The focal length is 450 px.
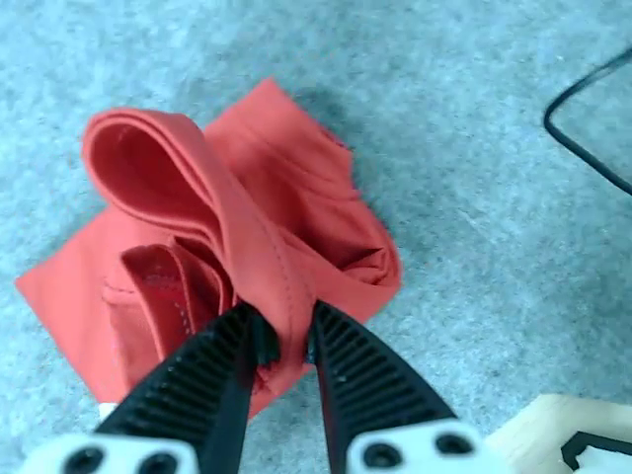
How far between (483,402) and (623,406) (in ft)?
0.23

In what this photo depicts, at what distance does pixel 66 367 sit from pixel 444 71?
23.8cm

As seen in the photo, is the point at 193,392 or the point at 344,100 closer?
the point at 193,392

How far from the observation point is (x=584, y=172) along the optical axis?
0.21 metres

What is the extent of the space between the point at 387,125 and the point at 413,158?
20mm

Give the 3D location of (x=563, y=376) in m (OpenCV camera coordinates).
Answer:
(0.126, 0.070, 0.220)

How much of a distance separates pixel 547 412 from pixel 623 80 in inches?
6.46

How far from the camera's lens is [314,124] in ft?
0.70

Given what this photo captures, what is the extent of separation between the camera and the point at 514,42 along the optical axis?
21.2 centimetres

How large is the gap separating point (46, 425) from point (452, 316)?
21.5cm

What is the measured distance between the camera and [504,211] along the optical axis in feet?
0.71

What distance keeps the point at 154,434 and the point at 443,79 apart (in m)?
0.20

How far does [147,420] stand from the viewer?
0.277 ft

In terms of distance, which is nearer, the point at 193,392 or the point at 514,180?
the point at 193,392

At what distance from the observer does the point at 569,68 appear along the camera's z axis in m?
0.21

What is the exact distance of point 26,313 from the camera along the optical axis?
0.23 m

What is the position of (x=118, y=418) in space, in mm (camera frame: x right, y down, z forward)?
(-34, 34, 83)

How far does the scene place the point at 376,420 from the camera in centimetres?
8.4

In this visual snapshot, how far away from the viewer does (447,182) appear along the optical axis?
21.6 centimetres

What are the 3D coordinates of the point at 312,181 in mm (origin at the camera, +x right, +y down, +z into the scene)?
(4, -25, 210)
